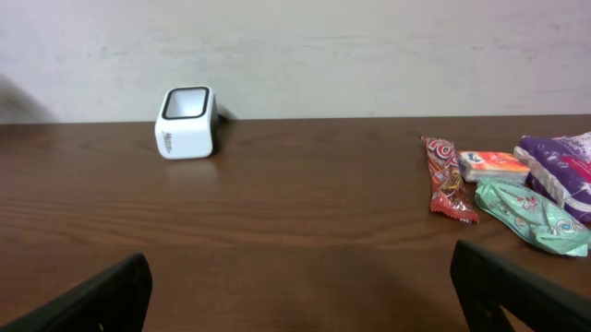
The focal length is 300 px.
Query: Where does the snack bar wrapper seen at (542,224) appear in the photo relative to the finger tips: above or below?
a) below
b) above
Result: b)
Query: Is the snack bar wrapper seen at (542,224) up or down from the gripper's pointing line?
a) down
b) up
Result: a)
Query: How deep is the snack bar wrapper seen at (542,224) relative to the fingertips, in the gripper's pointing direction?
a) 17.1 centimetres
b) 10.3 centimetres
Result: a)
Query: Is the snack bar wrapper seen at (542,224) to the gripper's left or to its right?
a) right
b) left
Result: a)
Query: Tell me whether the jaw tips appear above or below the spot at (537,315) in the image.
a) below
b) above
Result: b)
